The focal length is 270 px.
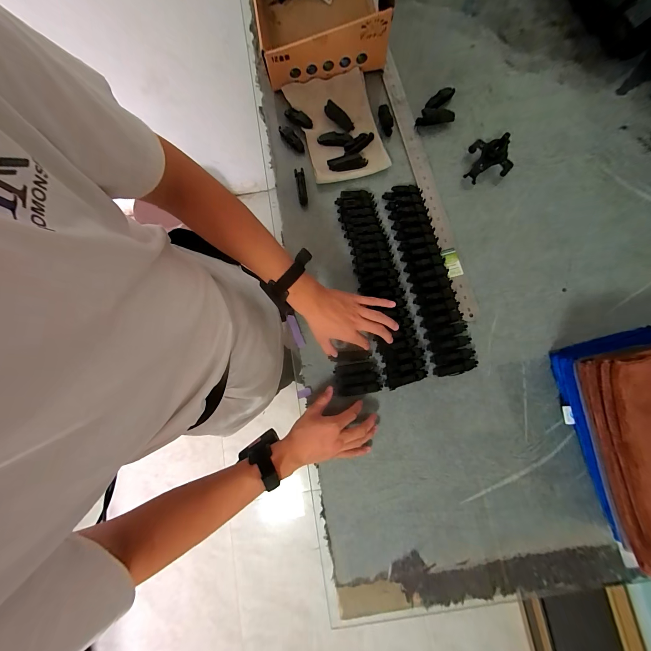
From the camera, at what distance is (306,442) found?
0.440m

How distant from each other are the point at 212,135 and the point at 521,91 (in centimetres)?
112.7

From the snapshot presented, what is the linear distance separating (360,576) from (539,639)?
1501 millimetres

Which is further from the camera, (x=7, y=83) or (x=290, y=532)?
(x=290, y=532)

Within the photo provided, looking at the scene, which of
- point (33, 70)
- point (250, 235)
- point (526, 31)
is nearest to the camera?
point (33, 70)

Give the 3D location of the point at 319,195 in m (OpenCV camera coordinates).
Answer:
(-0.013, -0.294, 0.618)

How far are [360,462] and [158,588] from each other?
1530 mm

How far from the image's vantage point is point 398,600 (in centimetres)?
47.1

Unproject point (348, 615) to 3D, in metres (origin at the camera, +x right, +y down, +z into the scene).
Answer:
(0.040, 0.498, 0.469)

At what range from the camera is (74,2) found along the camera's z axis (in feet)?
2.773

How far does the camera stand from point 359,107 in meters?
0.638

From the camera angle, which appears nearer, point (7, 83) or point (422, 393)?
point (7, 83)

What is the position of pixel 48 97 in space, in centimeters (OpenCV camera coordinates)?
(-19.7, -16.2, 19.4)

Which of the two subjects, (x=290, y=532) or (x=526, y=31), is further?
(x=290, y=532)

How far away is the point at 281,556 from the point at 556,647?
48.57 inches

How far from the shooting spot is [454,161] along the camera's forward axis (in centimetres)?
62.2

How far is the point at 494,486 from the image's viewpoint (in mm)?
497

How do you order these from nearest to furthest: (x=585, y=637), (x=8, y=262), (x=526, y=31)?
(x=8, y=262) → (x=526, y=31) → (x=585, y=637)

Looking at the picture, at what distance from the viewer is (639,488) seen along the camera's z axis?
0.378m

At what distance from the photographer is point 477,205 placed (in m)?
0.600

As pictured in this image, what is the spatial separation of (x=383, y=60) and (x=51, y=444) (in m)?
0.895

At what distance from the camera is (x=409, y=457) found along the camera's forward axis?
1.669ft

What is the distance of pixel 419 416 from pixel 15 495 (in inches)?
20.34
